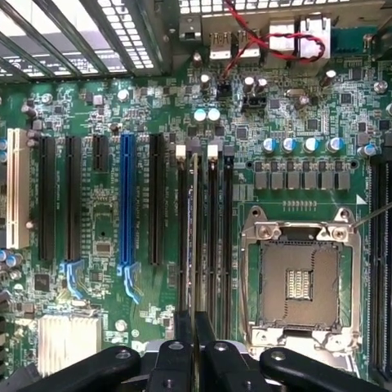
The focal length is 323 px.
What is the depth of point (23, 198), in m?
0.232
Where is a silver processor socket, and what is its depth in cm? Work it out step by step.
Pixel: (301, 282)
Edge pixels: (239, 289), (359, 291)
Size in pixels = √((359 − 239)² + (291 − 289)²) = 120 px
Actual size ≈ 7.7 cm
Distance from the camera = focal length × actual size / size in pixels = 323 × 7.7 / 120 = 20.7 cm
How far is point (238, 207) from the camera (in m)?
0.219
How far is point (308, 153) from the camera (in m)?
0.213
